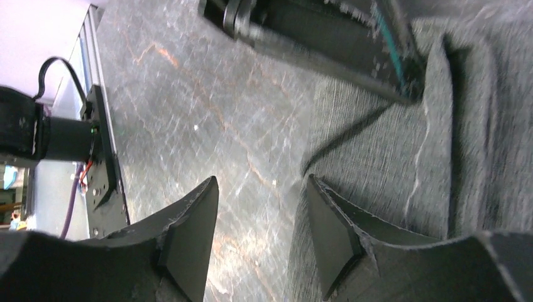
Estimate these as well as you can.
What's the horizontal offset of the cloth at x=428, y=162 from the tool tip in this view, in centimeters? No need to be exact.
Right 7 cm
